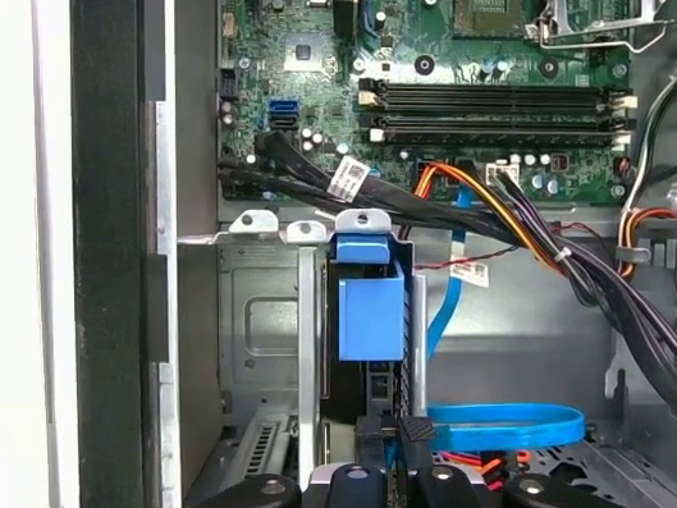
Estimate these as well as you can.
**Question:** Would you say the spot at pixel [557, 342] lies more than 0.6 m from where the camera is? (Y/N)
**Answer:** N

**Question:** Camera-to-spot at pixel [481, 353] range?
**Answer:** roughly 0.322 m

**Question:** From the viewpoint of this shot, is the spot at pixel [415, 154] under 0.5 m away? (Y/N)
**Answer:** Y

**Question:** Distance from camera: which is greater, the spot at pixel [599, 334] or the spot at pixel [209, 443]?
**Answer:** the spot at pixel [599, 334]

**Question:** depth from camera for the spot at pixel [393, 201]
**Answer:** roughly 0.234 m

**Question:** Is the separation between the spot at pixel [600, 407] and the camera under 0.8 m? (Y/N)
**Answer:** Y

